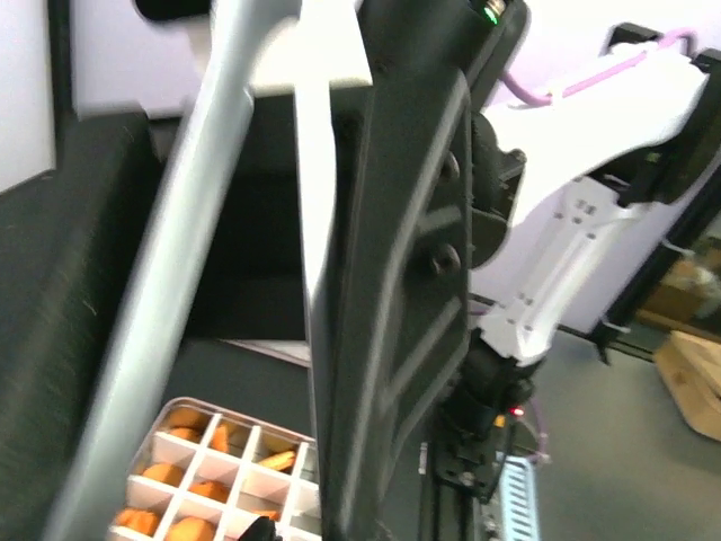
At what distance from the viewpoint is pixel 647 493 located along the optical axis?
2.078 feet

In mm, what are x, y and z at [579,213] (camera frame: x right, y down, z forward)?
(198, -52, 464)

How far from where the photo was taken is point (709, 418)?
748 millimetres

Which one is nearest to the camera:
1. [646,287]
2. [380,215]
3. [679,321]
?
[380,215]

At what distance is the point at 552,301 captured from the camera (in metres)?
0.500

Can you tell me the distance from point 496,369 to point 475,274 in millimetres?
366

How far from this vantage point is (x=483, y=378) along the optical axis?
0.546 metres

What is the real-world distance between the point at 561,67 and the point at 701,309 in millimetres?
2805

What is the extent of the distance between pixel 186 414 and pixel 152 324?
0.436 m

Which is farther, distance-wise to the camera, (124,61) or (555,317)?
(124,61)

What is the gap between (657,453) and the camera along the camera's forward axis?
70.0 cm

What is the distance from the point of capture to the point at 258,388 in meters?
0.579

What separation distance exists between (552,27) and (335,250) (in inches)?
28.08

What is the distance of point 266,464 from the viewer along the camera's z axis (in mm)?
452

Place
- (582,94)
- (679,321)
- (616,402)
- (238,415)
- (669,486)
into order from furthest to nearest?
(679,321) → (616,402) → (669,486) → (238,415) → (582,94)

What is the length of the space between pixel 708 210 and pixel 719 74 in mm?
444

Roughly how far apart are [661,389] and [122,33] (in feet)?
3.435

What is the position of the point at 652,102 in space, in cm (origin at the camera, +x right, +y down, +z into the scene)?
(20.1, -11.6, 35.5)

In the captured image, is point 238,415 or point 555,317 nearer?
point 238,415

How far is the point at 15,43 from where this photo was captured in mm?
682

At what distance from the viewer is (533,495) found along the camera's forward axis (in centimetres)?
57.4

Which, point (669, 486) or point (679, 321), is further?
point (679, 321)

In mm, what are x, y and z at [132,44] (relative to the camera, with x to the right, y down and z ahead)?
(-370, -367, 764)
